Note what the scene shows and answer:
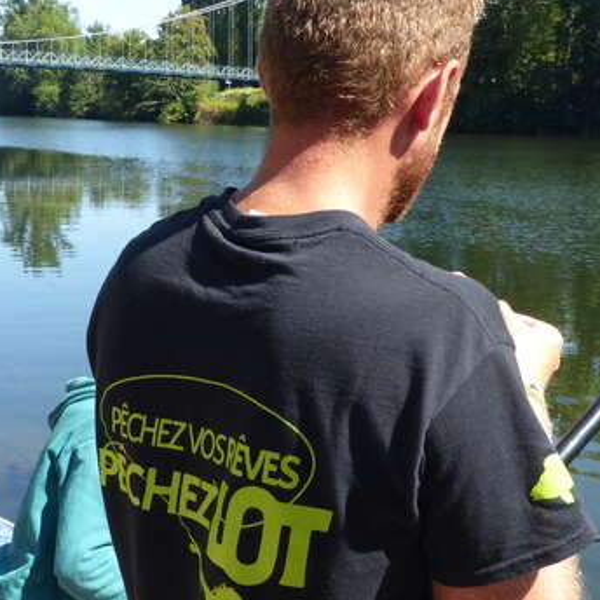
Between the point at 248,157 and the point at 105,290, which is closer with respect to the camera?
the point at 105,290

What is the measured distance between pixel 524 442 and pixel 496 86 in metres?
56.9

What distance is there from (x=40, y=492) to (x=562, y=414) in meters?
7.24

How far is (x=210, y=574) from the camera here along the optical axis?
131 centimetres

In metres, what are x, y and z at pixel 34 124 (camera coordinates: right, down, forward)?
(-18.35, -12.09, 74.73)

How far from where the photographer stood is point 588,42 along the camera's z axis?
52984 millimetres

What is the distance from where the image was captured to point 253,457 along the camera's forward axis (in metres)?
1.21

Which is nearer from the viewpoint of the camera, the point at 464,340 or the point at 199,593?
the point at 464,340

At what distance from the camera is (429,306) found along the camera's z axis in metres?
1.12

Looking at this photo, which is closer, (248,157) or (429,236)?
(429,236)

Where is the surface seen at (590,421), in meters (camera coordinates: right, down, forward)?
(0.42, 0.17, 1.57)

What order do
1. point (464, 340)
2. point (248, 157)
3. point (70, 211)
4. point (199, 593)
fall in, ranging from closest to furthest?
point (464, 340)
point (199, 593)
point (70, 211)
point (248, 157)

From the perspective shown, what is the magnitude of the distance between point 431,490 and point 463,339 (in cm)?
16

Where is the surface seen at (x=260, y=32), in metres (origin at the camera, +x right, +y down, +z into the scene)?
(-0.05, -0.32, 1.31)

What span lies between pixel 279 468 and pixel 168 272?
297 millimetres

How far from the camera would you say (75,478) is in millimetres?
2349

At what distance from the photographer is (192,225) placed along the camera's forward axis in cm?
136

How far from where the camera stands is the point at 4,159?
39.1 meters

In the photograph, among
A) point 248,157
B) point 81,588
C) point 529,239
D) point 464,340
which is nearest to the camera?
point 464,340

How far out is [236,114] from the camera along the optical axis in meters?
71.2

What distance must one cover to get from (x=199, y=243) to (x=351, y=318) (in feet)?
0.90

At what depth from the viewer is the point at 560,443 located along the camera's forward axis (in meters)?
1.53

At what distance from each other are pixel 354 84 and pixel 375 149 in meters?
0.09
